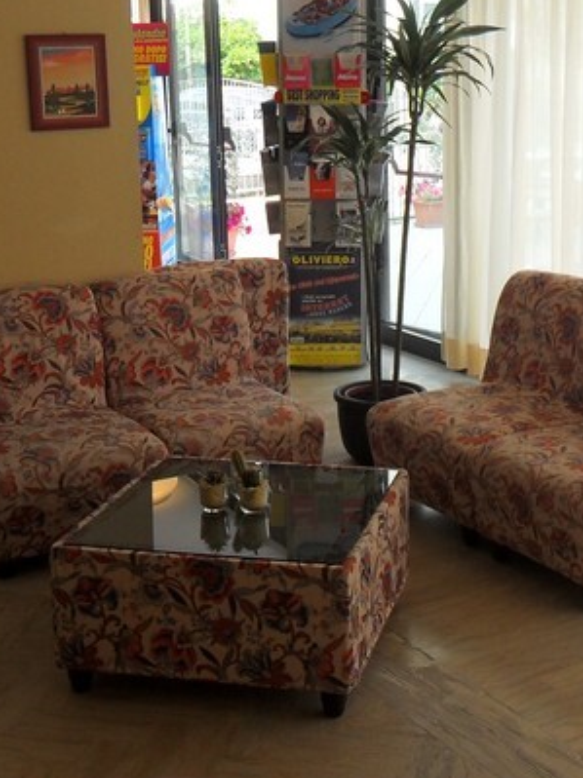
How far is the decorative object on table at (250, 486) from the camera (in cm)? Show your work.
Endpoints: (240, 451), (247, 514)
True span ≈ 16.4 cm
Span in pixels = √((247 − 240)² + (514 − 451)²) = 63 px
Focal length ≈ 1220 px
Distance from the camera = focal length × true span / span in pixels = 1220 × 16.4 / 63 = 317.6 cm
